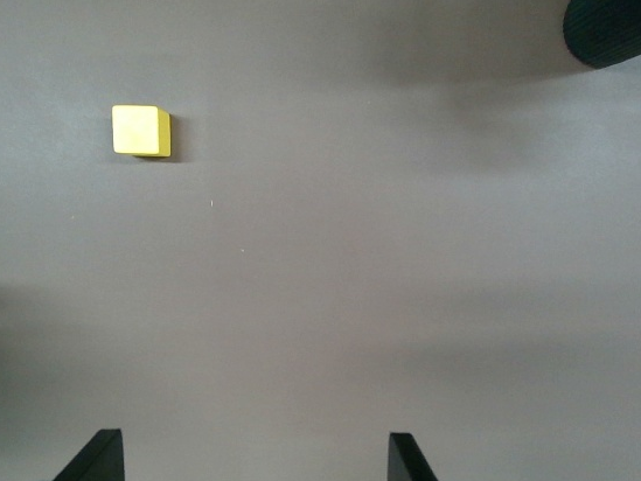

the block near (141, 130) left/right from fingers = left 14.6 cm
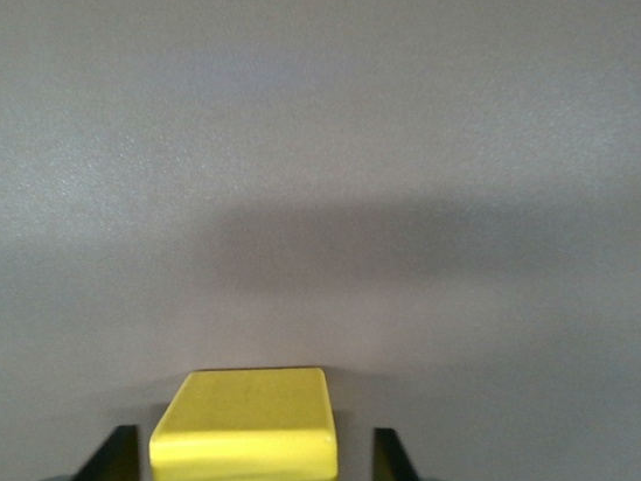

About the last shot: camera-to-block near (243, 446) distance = 11.9 cm
